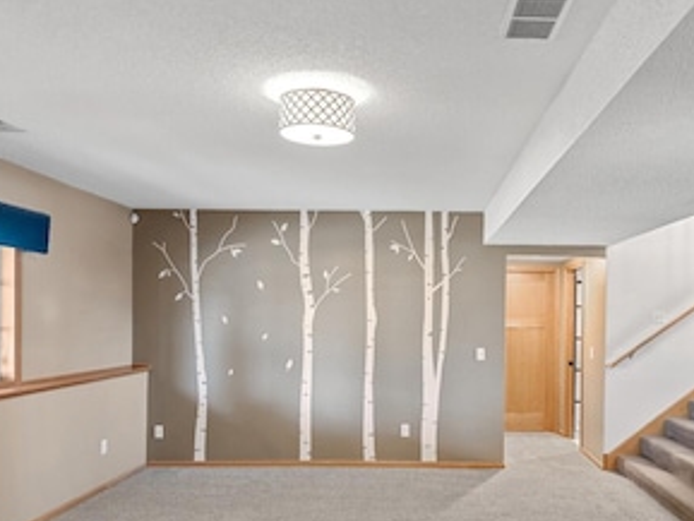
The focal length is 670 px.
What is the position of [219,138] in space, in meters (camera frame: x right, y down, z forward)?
(-0.65, -0.64, 3.76)

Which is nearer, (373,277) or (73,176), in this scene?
(73,176)

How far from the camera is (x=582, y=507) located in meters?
4.60

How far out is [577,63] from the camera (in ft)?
7.90

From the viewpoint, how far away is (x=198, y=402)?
6277 millimetres

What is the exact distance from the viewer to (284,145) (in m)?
3.85

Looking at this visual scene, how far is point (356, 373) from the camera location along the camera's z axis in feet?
20.2

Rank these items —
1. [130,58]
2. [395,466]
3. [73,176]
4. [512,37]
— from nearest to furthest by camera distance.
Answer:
[512,37], [130,58], [73,176], [395,466]

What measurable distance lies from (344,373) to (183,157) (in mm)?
2719

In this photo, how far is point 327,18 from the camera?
221cm

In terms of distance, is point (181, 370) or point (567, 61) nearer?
point (567, 61)

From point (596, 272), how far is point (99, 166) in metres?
4.43

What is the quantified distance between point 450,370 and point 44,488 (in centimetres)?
337

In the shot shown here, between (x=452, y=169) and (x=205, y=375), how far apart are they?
3274 millimetres

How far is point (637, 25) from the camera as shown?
1779mm

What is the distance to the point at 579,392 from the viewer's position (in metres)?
7.01

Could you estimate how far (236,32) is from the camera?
2367mm

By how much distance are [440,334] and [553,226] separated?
174 centimetres

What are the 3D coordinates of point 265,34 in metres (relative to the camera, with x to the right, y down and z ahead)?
(-0.26, -0.75, 2.37)

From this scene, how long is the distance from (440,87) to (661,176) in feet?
3.88

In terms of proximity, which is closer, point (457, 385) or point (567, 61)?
point (567, 61)

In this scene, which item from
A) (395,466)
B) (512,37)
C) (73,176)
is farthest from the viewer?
(395,466)

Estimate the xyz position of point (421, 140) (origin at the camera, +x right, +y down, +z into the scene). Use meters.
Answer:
(0.42, -0.63, 3.61)
